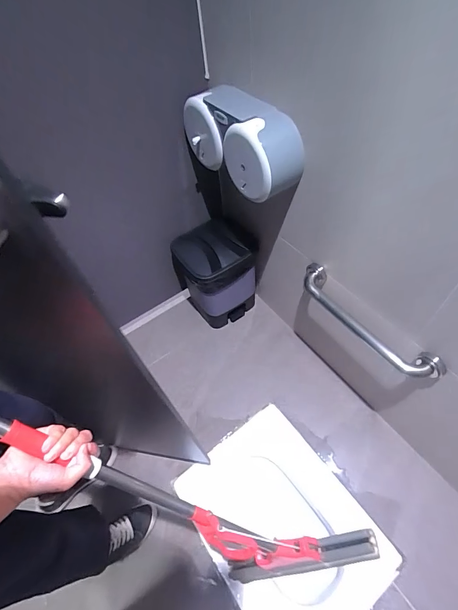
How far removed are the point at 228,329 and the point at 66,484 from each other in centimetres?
94.4

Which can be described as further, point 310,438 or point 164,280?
point 164,280

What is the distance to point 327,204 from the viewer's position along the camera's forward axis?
0.85 meters

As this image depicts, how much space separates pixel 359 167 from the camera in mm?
735

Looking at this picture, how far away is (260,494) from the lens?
102.9 centimetres

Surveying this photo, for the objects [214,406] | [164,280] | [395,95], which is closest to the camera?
[395,95]

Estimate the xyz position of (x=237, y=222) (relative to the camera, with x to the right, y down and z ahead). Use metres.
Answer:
(0.030, -0.310, 1.222)

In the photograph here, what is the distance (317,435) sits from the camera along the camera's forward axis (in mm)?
1065

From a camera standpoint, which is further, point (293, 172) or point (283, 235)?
point (283, 235)

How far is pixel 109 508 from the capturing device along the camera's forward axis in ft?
3.40

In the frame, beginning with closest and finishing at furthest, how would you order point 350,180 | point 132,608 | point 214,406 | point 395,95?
point 395,95 → point 350,180 → point 132,608 → point 214,406

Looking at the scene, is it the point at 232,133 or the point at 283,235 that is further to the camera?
the point at 283,235

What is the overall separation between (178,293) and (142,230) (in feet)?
0.97

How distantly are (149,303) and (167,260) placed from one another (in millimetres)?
238

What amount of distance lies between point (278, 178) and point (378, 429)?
32.31 inches

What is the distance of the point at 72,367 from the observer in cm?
93.9

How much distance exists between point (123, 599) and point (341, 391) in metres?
0.88

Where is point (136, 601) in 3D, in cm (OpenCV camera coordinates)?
(-24.8, 79.2, 87.1)

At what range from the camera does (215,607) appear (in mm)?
852

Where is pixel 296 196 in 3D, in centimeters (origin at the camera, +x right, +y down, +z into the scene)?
(18.2, -29.1, 87.5)

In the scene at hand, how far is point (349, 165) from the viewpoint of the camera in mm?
743

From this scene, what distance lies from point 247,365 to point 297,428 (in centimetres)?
29.3

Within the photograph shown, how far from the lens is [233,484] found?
1.05m
